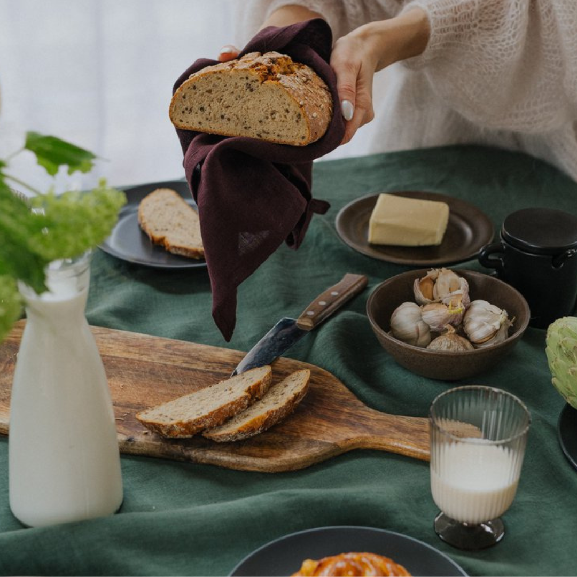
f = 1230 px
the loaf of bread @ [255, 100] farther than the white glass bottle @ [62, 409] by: 0.27 m
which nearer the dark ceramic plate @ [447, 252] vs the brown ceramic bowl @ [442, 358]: the brown ceramic bowl
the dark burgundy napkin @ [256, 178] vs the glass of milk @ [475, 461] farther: the dark burgundy napkin
